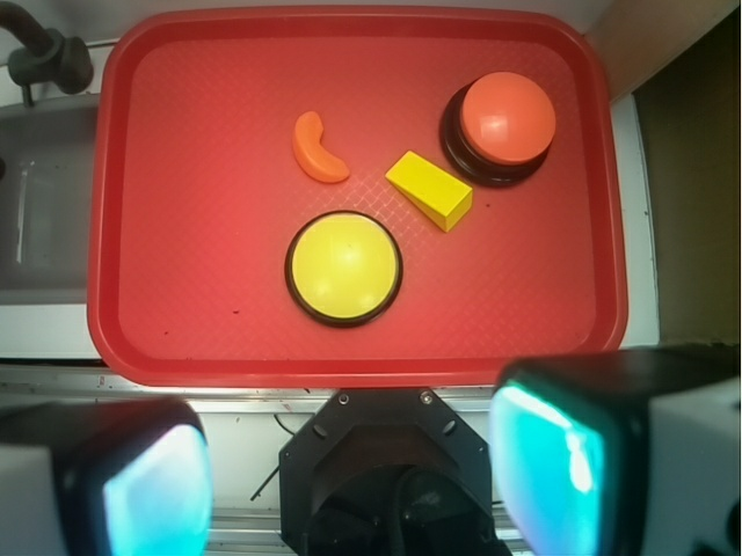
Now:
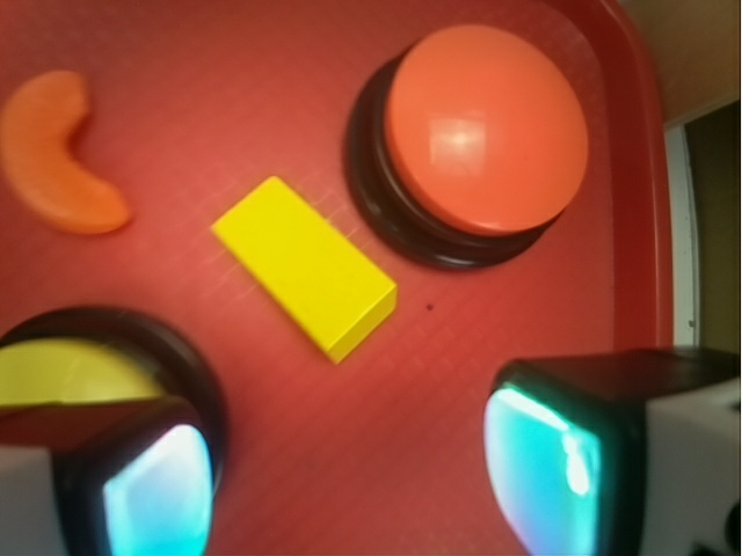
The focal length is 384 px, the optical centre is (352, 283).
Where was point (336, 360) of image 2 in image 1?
[446, 230]
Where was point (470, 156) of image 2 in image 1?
[500, 131]
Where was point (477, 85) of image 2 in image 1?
[500, 100]
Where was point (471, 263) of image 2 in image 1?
[507, 180]
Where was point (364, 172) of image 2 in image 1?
[452, 143]
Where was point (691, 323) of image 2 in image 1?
[646, 213]
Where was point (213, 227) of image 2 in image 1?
[385, 175]
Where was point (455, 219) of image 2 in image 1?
[495, 158]
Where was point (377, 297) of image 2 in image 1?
[464, 193]
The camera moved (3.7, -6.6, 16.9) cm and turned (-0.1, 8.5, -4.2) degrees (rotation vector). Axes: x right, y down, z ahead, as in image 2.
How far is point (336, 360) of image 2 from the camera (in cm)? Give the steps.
Same point in image 1: (446, 230)
Lens distortion: small
Without the rotation = (446, 230) rotated by (0.1, -8.5, 4.2) degrees = (391, 235)
Disparity in y = 235 - 360 = -125 px
Pixels from centre = 235 - 283 = -48 px
Depth = (focal length * move down - pixels from centre * move ahead) / disparity = (384 * (-6.6) - (-48) * 16.9) / (-125) = (-2534.4 - (-811.2)) / (-125) = -1723.2 / (-125) = 13.8 cm
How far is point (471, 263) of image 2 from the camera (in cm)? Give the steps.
Same point in image 1: (507, 180)
Lens distortion: small
Without the rotation = (507, 180) rotated by (0.1, -8.5, 4.2) degrees = (451, 193)
Disparity in y = 193 - 263 = -70 px
Pixels from centre = 193 - 283 = -90 px
Depth = (focal length * move down - pixels from centre * move ahead) / disparity = (384 * (-6.6) - (-90) * 16.9) / (-70) = (-2534.4 - (-1521)) / (-70) = -1013.4 / (-70) = 14.5 cm
